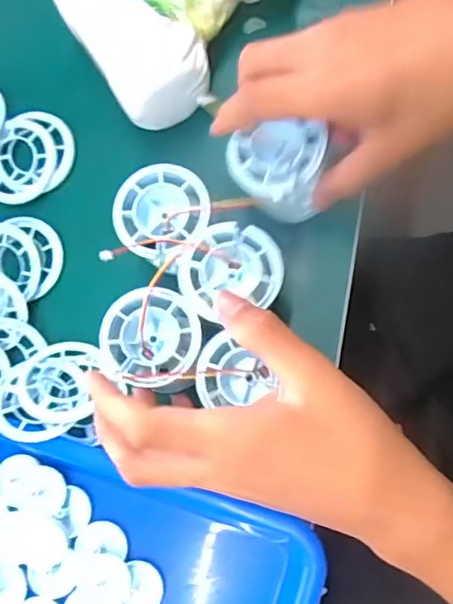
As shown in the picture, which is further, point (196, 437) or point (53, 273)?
point (53, 273)

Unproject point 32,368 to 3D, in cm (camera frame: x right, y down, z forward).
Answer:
(-12.1, 4.2, 36.0)

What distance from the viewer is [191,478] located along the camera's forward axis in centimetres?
26.7

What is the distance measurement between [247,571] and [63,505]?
118 mm

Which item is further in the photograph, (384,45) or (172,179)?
(172,179)

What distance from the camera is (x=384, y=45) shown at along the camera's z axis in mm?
262

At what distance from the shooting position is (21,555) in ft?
1.117

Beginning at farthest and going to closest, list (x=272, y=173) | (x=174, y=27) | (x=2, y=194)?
(x=2, y=194), (x=174, y=27), (x=272, y=173)

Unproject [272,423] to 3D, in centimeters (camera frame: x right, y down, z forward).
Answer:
(2.1, 5.5, 25.3)

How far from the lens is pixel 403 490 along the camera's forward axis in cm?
25.0

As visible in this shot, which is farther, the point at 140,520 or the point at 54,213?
the point at 54,213

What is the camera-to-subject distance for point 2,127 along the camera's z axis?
0.401 m

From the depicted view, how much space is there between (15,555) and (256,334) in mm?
212

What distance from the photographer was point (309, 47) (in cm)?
28.0

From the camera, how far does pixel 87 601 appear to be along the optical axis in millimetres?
328

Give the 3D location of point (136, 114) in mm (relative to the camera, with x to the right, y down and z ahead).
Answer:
(-56, -117, 370)

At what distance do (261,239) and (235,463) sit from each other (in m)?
0.126

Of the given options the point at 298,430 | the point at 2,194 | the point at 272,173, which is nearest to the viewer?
the point at 298,430

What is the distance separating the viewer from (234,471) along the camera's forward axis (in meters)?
0.258

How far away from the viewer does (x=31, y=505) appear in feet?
1.137

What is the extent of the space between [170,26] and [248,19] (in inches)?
2.84

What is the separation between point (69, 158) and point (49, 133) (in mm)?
22
